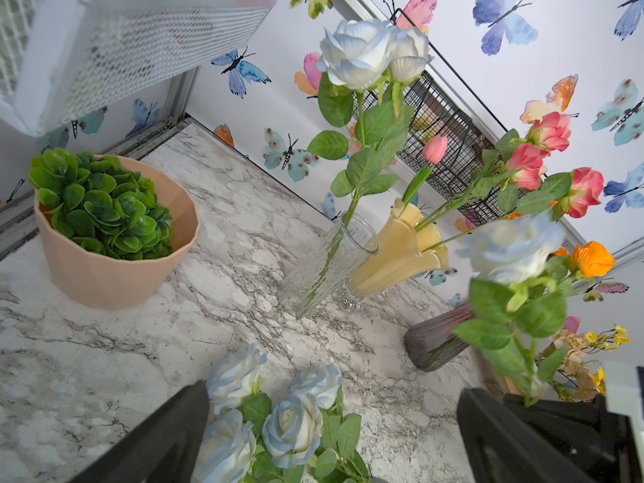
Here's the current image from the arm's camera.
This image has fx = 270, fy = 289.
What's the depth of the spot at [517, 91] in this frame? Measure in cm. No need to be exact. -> 58
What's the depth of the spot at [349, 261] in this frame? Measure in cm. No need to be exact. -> 40
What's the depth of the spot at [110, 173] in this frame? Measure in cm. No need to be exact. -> 30
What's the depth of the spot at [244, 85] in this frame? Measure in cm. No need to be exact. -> 62
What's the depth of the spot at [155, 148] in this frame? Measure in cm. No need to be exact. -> 53
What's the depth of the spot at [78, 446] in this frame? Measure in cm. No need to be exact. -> 25
